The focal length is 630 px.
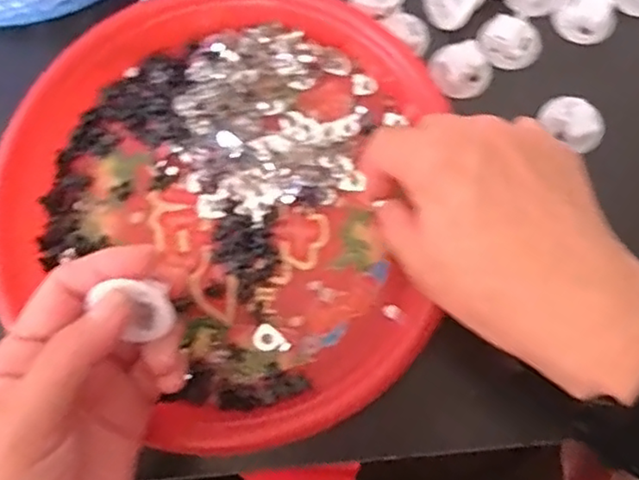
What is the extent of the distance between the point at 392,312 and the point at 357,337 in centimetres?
2.2

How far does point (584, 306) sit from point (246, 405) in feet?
0.604

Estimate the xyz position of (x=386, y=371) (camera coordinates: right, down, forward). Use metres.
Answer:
(0.032, 0.062, 0.302)

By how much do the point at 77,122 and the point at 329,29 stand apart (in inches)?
5.95

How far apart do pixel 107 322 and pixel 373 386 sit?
0.406 ft

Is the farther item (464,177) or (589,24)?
(589,24)

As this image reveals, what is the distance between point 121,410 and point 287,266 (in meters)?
0.106

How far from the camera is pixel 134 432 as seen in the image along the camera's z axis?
11.21 inches

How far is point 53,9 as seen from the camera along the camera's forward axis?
14.51 inches

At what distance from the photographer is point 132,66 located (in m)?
0.367

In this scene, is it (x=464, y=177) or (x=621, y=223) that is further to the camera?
(x=621, y=223)

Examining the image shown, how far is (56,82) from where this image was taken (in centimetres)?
34.8

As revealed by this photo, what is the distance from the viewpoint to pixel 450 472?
1.587 feet

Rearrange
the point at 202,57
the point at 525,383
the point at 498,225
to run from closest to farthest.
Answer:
1. the point at 498,225
2. the point at 525,383
3. the point at 202,57

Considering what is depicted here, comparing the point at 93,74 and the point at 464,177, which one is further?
the point at 93,74

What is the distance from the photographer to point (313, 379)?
1.062 feet

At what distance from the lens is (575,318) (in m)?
0.202

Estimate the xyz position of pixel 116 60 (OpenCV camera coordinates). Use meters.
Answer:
(-0.114, -0.102, 0.360)

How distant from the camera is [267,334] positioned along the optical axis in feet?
1.090

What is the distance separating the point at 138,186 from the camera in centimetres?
35.5

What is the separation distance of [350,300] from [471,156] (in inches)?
5.02

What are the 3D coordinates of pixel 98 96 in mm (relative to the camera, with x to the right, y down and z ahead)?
(-124, -82, 363)

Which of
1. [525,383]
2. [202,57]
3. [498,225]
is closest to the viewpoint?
[498,225]
